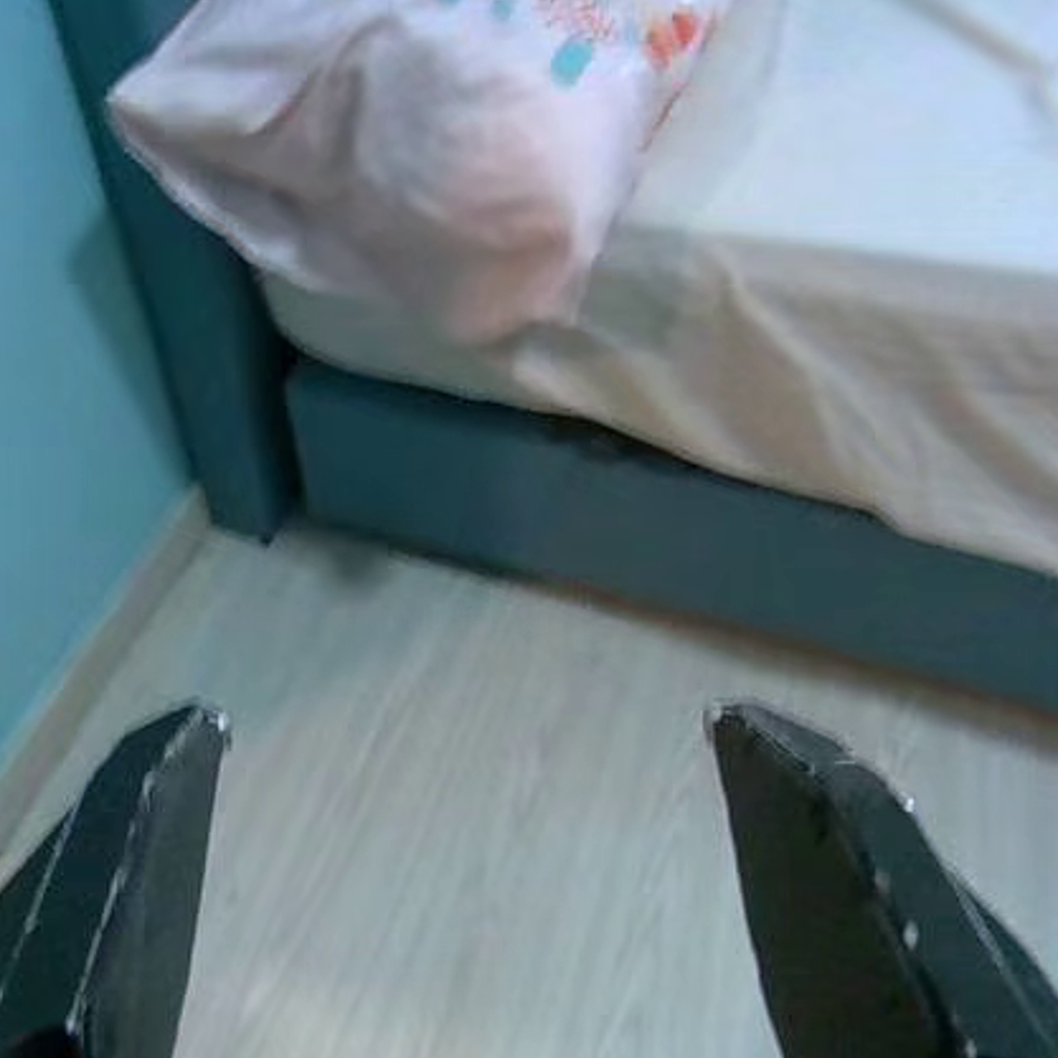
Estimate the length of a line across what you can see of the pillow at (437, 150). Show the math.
Physical size ≈ 34.9 cm
Opposite edges: (133, 150), (643, 150)
Size in pixels = 643 - 133 = 510 px
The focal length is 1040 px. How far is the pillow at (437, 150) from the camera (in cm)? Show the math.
Depth = focal length × physical size / size in pixels = 1040 × 34.9 / 510 = 71.2 cm
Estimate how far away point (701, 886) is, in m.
0.854
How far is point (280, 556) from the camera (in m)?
1.130
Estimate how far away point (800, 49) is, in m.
0.829
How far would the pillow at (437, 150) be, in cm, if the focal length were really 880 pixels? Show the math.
Depth = focal length × physical size / size in pixels = 880 × 34.9 / 510 = 60.2 cm
